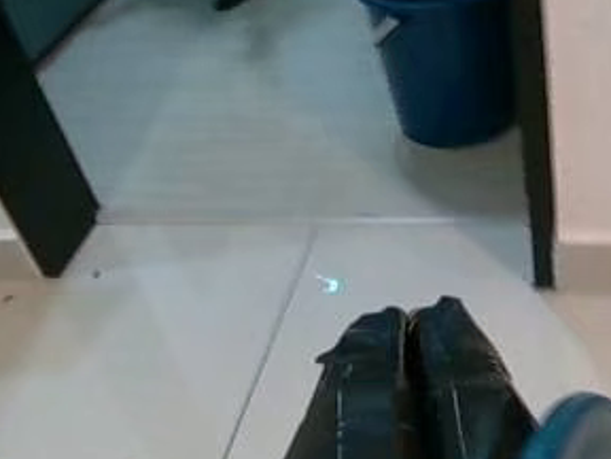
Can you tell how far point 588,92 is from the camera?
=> 86.7 cm
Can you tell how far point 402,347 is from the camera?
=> 8.3 cm
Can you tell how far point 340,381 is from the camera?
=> 7.8 cm
